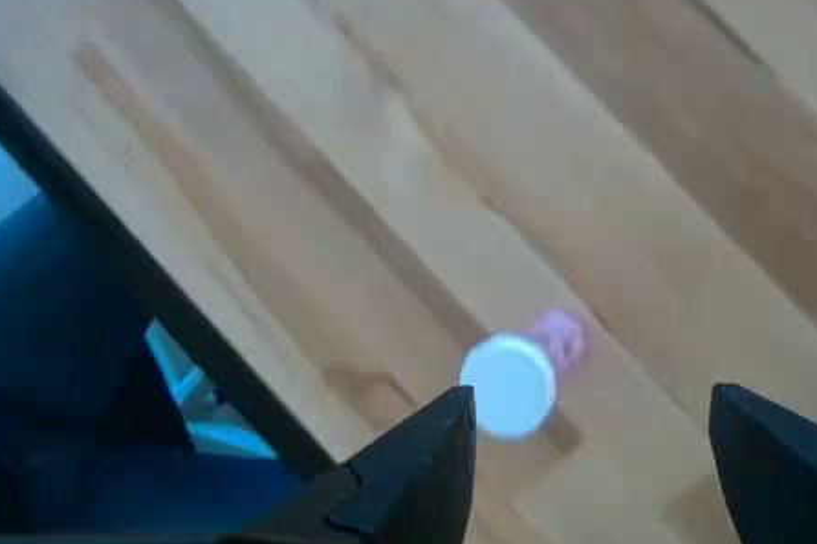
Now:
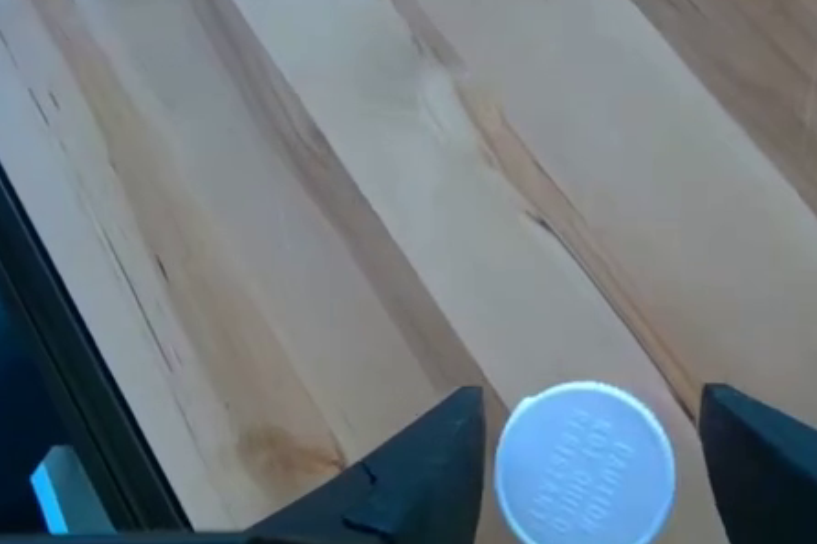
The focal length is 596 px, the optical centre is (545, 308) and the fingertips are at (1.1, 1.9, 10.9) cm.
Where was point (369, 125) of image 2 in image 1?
[360, 148]
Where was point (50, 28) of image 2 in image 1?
[114, 104]
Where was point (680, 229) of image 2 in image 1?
[581, 197]
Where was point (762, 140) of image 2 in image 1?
[628, 122]
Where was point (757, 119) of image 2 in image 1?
[623, 107]
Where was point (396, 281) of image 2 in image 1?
[402, 260]
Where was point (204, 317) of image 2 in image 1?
[279, 298]
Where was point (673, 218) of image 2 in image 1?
[575, 190]
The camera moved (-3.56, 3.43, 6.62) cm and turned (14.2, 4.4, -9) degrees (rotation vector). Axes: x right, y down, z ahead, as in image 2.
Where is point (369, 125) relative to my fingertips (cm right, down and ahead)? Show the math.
In image 1: (360, 148)
Lens distortion: small
With the camera's turn undone = (360, 148) rotated by (-14.2, -4.4, 9) degrees = (333, 267)
Disparity in y = 267 − 125 = 142 px
Pixels from centre = 267 − 308 = -41 px
Depth = (focal length × move down − pixels from centre × move ahead) / disparity = (596 × 3.43 − (-41) × 6.62) / 142 = (2044.28 − (-271.42)) / 142 = 2315.7 / 142 = 16.3 cm
Right of the camera = (x − centre x) × depth / focal length = (369 − 545) × 16.3 / 596 = -4.8 cm
Down from the camera = (y − centre y) × depth / focal length = (125 − 308) × 16.3 / 596 = -5.0 cm
Offset = (right, down, depth) − fingertips = (-4.8, -5.0, 16.3) − (1.1, 1.9, 10.9) = (-5.9, -6.9, 5.4) cm
Would the fingertips close on that exact spot? no
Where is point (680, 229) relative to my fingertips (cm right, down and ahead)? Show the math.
In image 1: (581, 197)
Lens distortion: small
With the camera's turn undone = (581, 197) rotated by (-14.2, -4.4, 9) degrees = (540, 349)
Disparity in x = 540 − 680 = -140 px
Pixels from centre = 540 − 545 = -5 px
Depth = (focal length × move right − pixels from centre × move ahead) / disparity = (596 × (-3.56) − (-5) × 6.62) / (-140) = (-2121.76 − (-33.1)) / (-140) = -2088.66 / (-140) = 14.9 cm
Right of the camera = (x − centre x) × depth / focal length = (680 − 545) × 14.9 / 596 = 3.4 cm
Down from the camera = (y − centre y) × depth / focal length = (229 − 308) × 14.9 / 596 = -2.0 cm
Offset = (right, down, depth) − fingertips = (3.4, -2.0, 14.9) − (1.1, 1.9, 10.9) = (2.3, -3.9, 4.0) cm
Would the fingertips close on that exact spot? no
